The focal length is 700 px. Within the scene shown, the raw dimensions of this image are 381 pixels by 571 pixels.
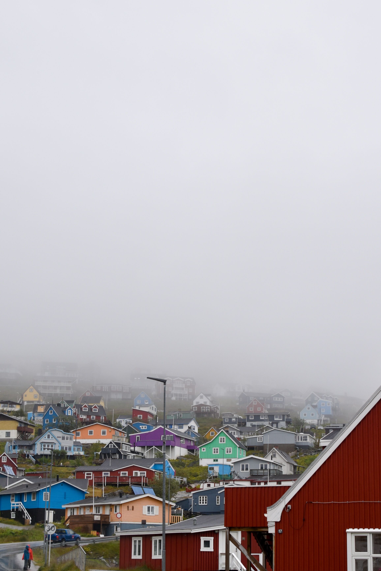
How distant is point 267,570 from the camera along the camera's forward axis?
3410 centimetres

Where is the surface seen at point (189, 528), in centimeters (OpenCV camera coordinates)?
(-6, 1575, 4458)

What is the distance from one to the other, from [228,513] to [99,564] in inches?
1386

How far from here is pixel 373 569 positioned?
64.2 feet

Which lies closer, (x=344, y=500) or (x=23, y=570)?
(x=344, y=500)

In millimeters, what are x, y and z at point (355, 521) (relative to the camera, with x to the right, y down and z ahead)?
(4858, 6980, 20226)

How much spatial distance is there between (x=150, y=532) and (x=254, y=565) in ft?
86.7

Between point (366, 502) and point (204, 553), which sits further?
point (204, 553)

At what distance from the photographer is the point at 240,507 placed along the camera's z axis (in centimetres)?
2359

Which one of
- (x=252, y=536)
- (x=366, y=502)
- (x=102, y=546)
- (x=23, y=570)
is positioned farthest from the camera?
(x=102, y=546)

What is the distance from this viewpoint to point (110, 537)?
7467 cm

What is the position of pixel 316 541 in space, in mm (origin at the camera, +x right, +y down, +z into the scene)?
(3797, 7752, 20698)

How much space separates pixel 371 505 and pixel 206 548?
87.2 feet

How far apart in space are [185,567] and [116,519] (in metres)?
34.0

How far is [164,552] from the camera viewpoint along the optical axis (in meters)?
31.7

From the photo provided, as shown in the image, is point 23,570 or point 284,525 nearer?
point 284,525

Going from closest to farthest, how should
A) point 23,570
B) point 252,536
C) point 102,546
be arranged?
point 252,536 → point 23,570 → point 102,546

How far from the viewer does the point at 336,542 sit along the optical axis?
801 inches

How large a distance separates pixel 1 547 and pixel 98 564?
2080 centimetres

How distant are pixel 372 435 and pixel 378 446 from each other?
37cm

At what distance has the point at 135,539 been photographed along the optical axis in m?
50.0

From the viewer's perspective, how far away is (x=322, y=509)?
20.9 meters

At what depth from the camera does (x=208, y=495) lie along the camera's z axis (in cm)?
7753
